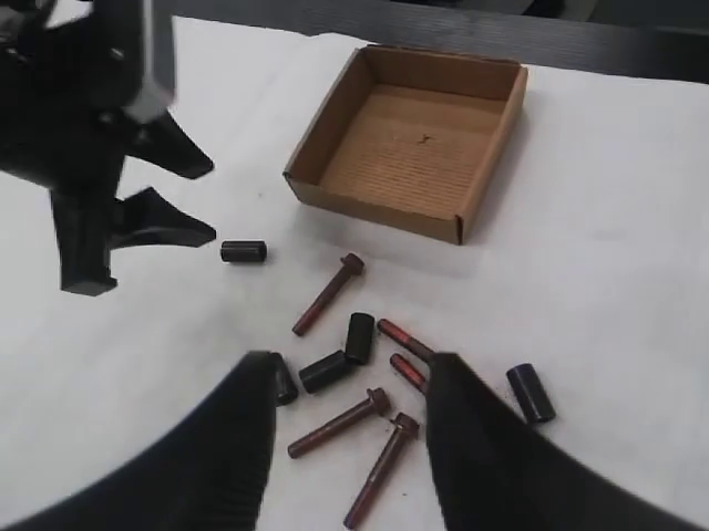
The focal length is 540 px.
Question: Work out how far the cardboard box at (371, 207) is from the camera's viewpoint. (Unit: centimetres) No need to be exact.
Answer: 42

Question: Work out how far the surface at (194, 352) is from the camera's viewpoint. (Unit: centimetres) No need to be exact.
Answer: 42

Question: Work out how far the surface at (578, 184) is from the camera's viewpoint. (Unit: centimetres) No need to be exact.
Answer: 42

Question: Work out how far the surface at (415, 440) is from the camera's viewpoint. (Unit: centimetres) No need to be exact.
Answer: 35

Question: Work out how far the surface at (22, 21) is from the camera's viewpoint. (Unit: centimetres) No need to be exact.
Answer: 26

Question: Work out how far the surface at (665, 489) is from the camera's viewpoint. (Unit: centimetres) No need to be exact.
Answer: 30

